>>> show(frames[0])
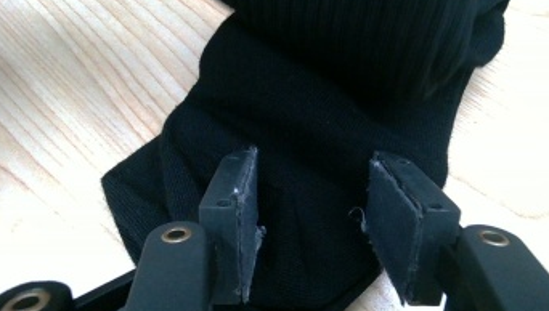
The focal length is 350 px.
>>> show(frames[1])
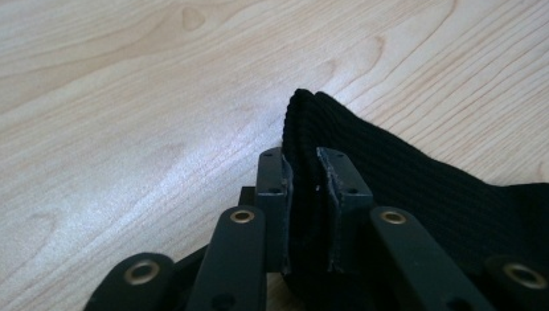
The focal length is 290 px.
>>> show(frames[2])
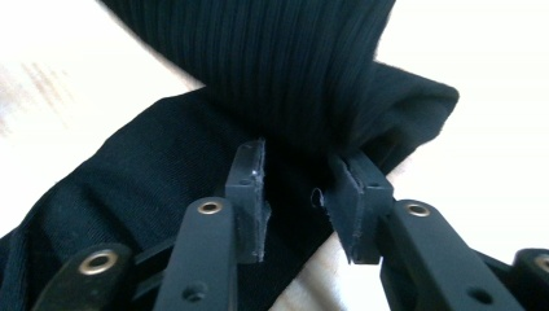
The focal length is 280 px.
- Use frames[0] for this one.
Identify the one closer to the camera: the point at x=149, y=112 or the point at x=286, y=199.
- The point at x=286, y=199.
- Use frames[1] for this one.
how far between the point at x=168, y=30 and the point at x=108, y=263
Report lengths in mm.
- 105 millimetres
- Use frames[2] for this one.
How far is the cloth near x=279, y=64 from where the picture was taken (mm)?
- Depth: 68 millimetres.
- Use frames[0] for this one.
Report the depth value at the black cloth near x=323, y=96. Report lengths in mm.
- It's 105 millimetres away.
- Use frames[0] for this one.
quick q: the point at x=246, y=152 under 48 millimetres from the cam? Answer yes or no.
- No
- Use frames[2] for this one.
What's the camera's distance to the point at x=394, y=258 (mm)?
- 62 millimetres.
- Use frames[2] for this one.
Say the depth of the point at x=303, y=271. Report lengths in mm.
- 93 millimetres from the camera.
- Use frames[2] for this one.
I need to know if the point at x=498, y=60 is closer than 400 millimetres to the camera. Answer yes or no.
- Yes
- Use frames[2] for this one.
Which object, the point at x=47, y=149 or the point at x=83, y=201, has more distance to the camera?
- The point at x=47, y=149 is further away.
